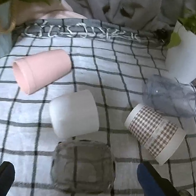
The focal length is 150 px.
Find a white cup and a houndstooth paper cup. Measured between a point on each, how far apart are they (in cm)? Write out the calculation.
White cup: pixel (75, 113), depth ~ 20.5 cm
Houndstooth paper cup: pixel (155, 133), depth ~ 19.8 cm
Offset across the image ~ 12.1 cm
Depth offset = 20.5 - 19.8 = 0.7 cm
Distance = sqrt(offset across the image**2 + depth offset**2) = sqrt(12.1**2 + 0.7**2) = 12.1 cm
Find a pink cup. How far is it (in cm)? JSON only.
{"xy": [42, 71], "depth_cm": 25.9}
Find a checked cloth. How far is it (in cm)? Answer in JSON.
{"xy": [19, 130], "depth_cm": 25.0}
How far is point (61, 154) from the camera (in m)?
0.14
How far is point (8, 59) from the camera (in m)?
0.36
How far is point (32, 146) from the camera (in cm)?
23.6
